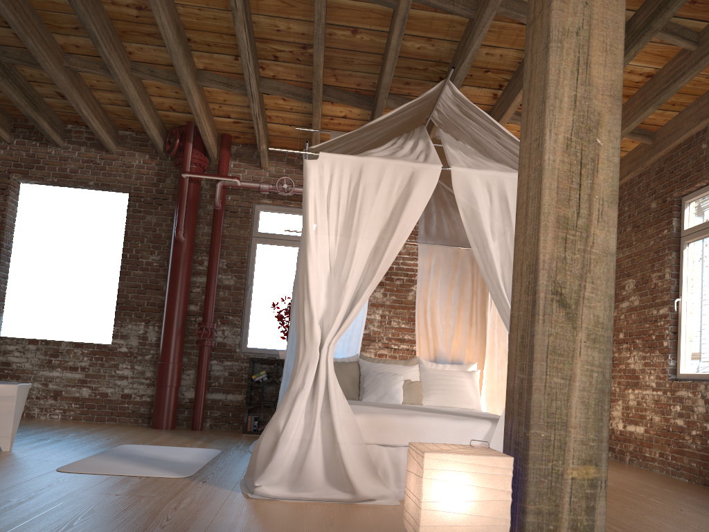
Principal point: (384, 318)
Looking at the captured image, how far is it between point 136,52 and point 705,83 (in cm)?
507

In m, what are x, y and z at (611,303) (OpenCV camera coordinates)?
(0.80, -0.06, 2.15)

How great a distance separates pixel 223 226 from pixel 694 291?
16.7 feet

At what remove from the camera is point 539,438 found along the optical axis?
2.08m

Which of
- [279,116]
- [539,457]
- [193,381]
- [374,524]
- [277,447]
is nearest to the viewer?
[539,457]

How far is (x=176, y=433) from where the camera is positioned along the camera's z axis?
6.35 m

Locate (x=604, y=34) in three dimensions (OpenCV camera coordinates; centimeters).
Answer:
(80, -104, 223)

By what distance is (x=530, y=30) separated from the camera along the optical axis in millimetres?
2449

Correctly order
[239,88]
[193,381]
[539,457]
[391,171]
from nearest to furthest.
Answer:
[539,457], [391,171], [239,88], [193,381]

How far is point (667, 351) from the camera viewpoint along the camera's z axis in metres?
5.88

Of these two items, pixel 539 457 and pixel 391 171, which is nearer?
pixel 539 457

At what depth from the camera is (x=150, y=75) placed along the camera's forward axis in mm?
5670

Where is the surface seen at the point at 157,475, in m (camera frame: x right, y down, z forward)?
(-1.45, 1.00, 3.89)

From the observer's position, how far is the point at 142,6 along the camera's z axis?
481 centimetres

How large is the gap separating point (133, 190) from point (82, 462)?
3918 millimetres

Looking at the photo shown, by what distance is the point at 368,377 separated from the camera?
5570mm

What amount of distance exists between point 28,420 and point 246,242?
3.03 m

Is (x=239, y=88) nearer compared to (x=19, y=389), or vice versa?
(x=19, y=389)

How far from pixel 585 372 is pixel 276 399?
5388 mm

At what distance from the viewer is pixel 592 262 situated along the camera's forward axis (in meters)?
2.15

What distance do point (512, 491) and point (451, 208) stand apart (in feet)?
13.0

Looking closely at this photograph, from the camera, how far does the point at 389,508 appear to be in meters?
3.43
